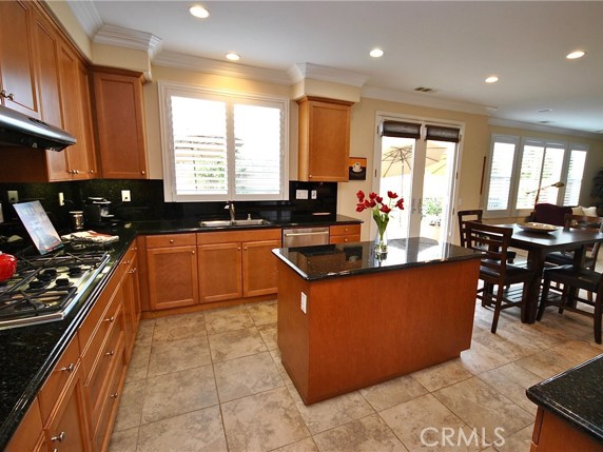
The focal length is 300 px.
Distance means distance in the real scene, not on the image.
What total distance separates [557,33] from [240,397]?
375cm

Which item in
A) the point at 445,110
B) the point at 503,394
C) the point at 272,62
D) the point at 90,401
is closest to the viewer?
the point at 90,401

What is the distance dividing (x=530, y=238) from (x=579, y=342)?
1036 mm

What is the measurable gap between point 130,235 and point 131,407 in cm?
135

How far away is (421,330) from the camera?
7.15ft

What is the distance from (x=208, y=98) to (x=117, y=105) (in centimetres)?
91

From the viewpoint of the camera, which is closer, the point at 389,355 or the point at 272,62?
the point at 389,355

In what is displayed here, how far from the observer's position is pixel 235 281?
332 cm

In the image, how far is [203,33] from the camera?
269 centimetres

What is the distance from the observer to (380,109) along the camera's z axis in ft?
13.9

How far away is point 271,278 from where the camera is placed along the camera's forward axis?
11.4 ft

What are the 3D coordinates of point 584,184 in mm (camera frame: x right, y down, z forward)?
(6976, -1013, 7118)

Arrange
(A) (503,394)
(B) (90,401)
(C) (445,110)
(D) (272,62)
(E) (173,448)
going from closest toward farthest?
(B) (90,401), (E) (173,448), (A) (503,394), (D) (272,62), (C) (445,110)

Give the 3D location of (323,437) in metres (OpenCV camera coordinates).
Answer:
(0.13, 1.22, 1.72)

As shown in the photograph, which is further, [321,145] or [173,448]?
[321,145]

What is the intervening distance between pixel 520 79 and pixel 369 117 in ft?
5.99

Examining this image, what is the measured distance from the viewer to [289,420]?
6.02ft

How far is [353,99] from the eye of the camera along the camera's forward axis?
3.75 m

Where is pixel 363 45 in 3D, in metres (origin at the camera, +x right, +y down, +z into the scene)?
(0.59, -1.70, 2.81)

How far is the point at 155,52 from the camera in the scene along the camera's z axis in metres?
3.02

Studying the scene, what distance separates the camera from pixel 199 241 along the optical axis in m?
3.09

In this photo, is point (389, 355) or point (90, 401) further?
point (389, 355)

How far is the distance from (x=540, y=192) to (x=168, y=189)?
7.34 meters
